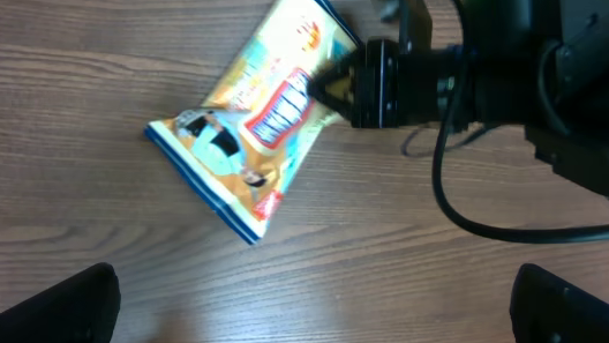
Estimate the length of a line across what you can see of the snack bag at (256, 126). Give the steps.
Actual size ~ 21.6 cm
Edge pixels: (196, 190), (349, 31)
Size in pixels = sqrt((349 - 196)**2 + (190 - 31)**2) = 221 px
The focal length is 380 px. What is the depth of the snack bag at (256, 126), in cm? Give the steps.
Depth = focal length * actual size / size in pixels = 380 * 21.6 / 221 = 37.1 cm
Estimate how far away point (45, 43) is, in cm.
33.0
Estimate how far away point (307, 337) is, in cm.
41.2
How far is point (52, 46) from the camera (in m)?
0.331
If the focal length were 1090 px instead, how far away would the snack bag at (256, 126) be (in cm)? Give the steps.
Depth = focal length * actual size / size in pixels = 1090 * 21.6 / 221 = 106.5 cm
